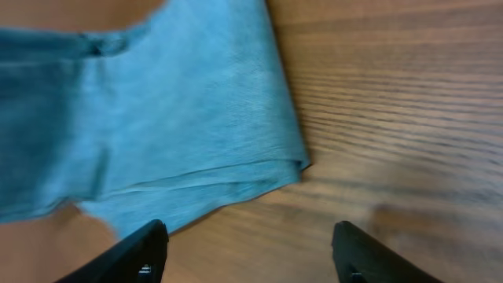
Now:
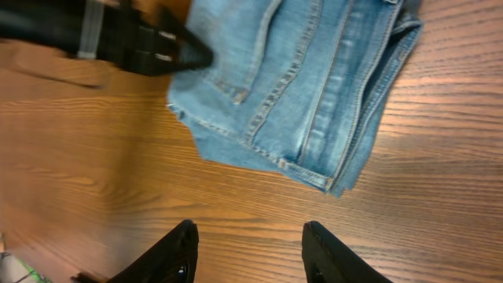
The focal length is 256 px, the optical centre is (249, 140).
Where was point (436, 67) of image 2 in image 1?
out of view
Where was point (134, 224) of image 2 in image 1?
out of view
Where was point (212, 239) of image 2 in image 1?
out of view
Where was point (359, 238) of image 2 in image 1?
out of view
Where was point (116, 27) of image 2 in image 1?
out of view
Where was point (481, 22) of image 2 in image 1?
out of view
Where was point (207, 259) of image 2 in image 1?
out of view
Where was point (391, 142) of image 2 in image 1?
out of view
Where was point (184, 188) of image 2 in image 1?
out of view
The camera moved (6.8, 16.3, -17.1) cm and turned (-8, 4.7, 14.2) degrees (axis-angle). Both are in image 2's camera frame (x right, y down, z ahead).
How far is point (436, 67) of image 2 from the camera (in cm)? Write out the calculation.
Match in image 1: out of view, so can't triangulate
Estimated depth ≈ 22.8 cm
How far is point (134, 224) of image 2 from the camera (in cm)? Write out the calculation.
Match in image 1: out of view, so can't triangulate
Estimated depth ≈ 44.3 cm
